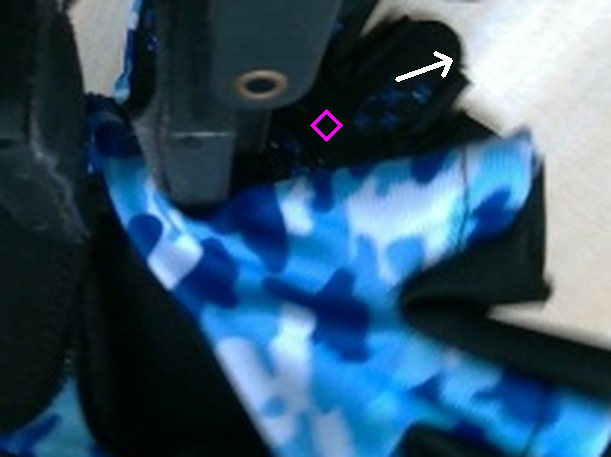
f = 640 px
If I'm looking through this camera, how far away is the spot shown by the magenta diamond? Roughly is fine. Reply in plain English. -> Close to 14 cm.
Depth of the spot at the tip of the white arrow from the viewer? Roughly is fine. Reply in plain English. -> Close to 14 cm.
